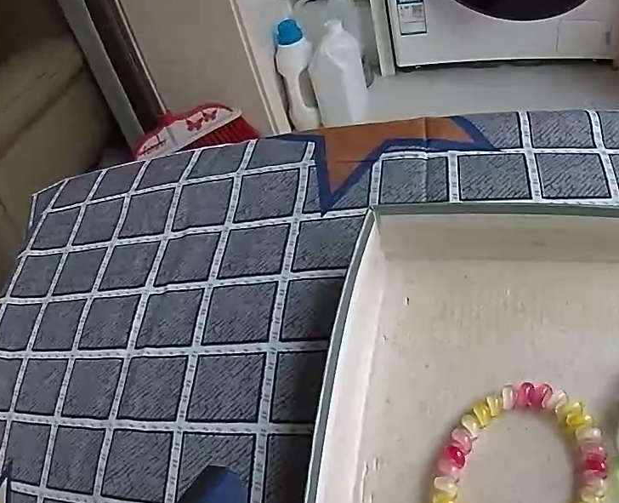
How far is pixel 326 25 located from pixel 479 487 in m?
1.211

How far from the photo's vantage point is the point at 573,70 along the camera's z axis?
120.8 cm

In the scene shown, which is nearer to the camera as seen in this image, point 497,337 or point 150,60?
point 497,337

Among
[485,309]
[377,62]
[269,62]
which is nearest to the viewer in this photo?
[485,309]

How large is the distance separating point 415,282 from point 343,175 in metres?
0.089

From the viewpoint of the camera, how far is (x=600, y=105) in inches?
43.57

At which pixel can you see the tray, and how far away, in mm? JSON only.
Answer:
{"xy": [364, 334], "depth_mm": 217}

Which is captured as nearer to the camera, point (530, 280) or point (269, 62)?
point (530, 280)

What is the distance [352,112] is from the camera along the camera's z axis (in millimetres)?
1248

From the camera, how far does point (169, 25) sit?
3.116 feet

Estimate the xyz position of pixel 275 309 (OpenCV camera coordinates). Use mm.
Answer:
(-17, 28, 255)

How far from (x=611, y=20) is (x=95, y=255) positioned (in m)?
1.290

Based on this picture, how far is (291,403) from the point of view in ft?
0.726

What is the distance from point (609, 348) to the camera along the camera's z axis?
0.188 meters

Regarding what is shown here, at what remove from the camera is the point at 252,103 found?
113.0 centimetres

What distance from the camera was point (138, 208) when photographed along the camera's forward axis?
1.119ft

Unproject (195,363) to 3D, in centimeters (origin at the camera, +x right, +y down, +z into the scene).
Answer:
(-5.7, 5.2, 25.0)

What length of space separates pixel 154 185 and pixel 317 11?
1.055m
